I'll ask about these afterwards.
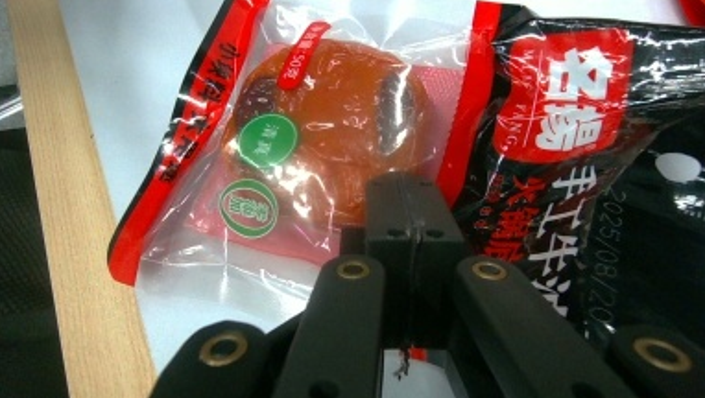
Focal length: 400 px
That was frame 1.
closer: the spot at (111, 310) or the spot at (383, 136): the spot at (383, 136)
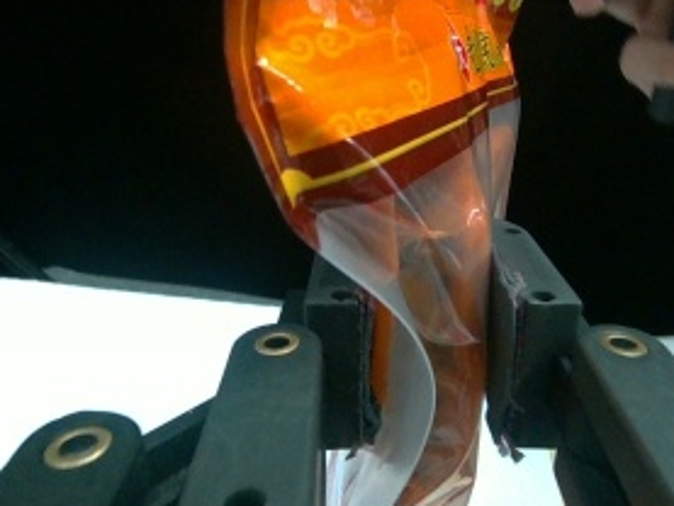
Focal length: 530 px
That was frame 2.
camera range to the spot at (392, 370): 3 in
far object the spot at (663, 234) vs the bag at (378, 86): the spot at (663, 234)
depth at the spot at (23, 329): 17 in
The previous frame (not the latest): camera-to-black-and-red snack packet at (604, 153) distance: 4 in
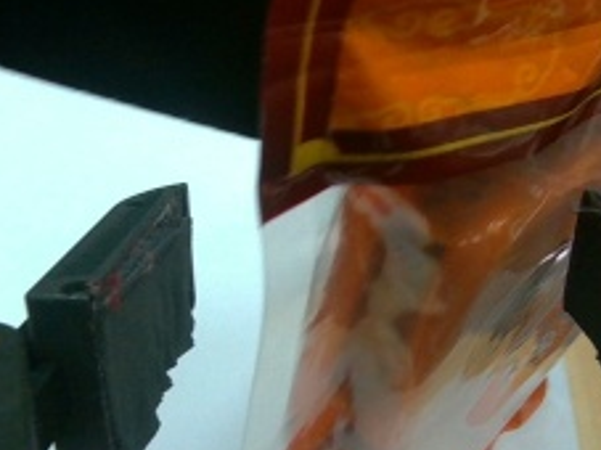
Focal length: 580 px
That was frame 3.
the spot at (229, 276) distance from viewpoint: 12 in
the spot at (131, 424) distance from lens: 3 in
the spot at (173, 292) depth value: 4 in
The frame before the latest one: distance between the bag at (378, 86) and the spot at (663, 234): 48 in
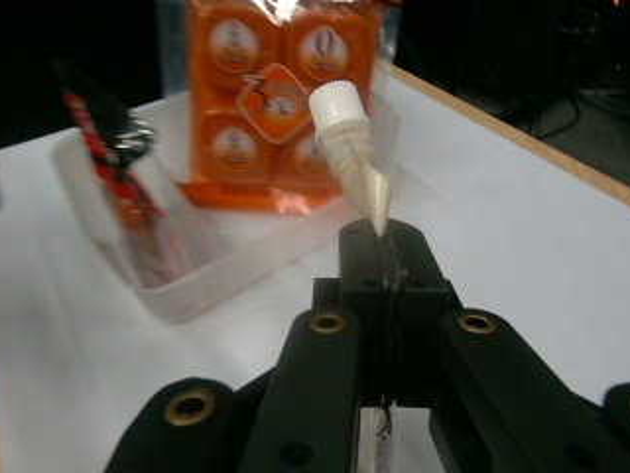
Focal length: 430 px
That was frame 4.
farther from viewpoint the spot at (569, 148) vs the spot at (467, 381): the spot at (569, 148)
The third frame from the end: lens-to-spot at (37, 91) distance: 45 in
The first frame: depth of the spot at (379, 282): 3 in
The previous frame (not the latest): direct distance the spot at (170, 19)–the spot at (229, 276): 35 in
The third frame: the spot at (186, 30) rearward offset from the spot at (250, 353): 32 in
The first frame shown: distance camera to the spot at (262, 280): 5 in
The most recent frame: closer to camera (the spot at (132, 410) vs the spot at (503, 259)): the spot at (132, 410)
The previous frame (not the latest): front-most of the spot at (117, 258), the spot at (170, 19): the spot at (117, 258)
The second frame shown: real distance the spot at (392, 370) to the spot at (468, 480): 1 in
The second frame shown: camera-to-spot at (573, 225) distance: 43 in
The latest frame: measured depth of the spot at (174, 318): 12 in
